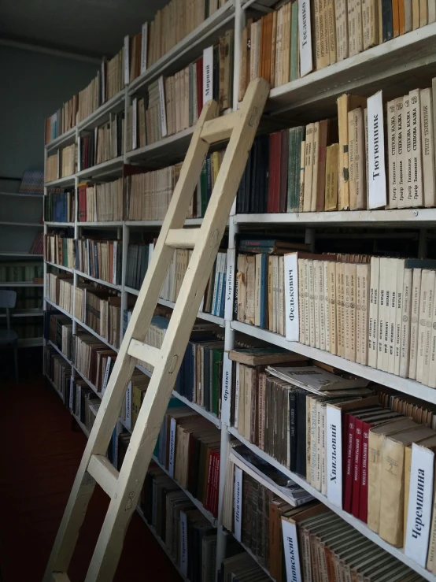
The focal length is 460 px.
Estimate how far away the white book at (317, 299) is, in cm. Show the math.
Edges: (317, 260), (317, 348)
True span ~ 22.9 cm
Span in pixels = 348 - 260 = 88 px
Distance = focal length * true span / span in pixels = 460 * 22.9 / 88 = 119.7 cm
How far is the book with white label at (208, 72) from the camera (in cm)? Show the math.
Edges: (208, 47), (208, 101)
True span ~ 19.6 cm
Span in pixels = 101 - 47 = 54 px
Distance = focal length * true span / span in pixels = 460 * 19.6 / 54 = 167.0 cm
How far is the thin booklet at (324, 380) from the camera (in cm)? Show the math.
Edges: (267, 366), (365, 392)
True span ~ 27.8 cm
Span in pixels = sqrt((365 - 267)**2 + (392 - 366)**2) = 101 px
Distance = focal length * true span / span in pixels = 460 * 27.8 / 101 = 126.6 cm
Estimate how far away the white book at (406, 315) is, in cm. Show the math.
Edges: (408, 268), (403, 377)
True span ~ 22.8 cm
Span in pixels = sqrt((408 - 403)**2 + (377 - 268)**2) = 109 px
Distance = focal length * true span / span in pixels = 460 * 22.8 / 109 = 96.2 cm
